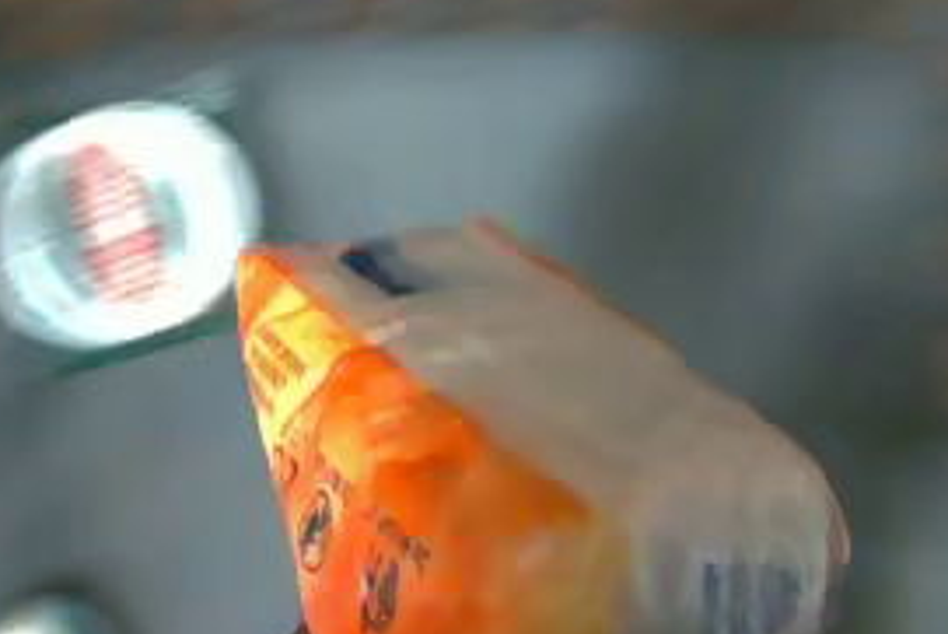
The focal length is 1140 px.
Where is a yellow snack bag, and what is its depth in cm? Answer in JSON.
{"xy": [575, 541], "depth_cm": 5.8}
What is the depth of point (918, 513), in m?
0.36
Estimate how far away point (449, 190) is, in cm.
33.2
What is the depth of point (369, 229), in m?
0.32
